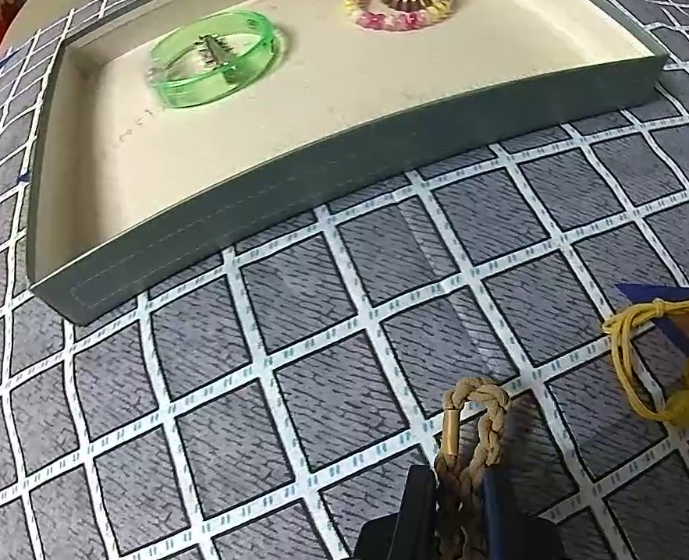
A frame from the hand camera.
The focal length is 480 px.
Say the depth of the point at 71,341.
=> 17.6 centimetres
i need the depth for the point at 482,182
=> 18.4 centimetres
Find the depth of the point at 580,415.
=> 13.5 centimetres
